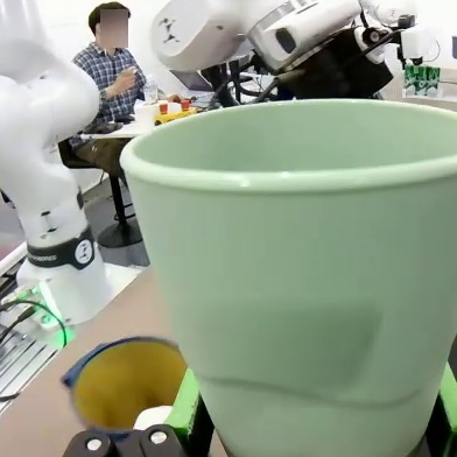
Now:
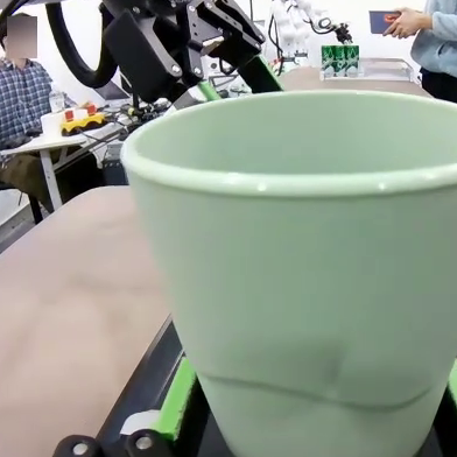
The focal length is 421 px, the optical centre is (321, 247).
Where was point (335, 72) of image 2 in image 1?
[416, 91]
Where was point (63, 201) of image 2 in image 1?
hidden
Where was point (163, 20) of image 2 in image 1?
hidden
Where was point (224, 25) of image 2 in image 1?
hidden
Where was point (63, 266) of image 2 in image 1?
hidden
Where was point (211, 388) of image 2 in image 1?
on the gripper
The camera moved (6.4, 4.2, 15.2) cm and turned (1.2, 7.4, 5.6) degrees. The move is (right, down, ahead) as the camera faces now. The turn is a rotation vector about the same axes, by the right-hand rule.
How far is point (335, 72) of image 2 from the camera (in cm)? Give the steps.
Same point in image 1: (416, 91)
Lens distortion: too large to triangulate
Depth by eye: about 168.6 cm
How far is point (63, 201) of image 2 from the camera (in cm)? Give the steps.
Same point in image 1: hidden, so can't triangulate
Depth by eye: about 170.7 cm
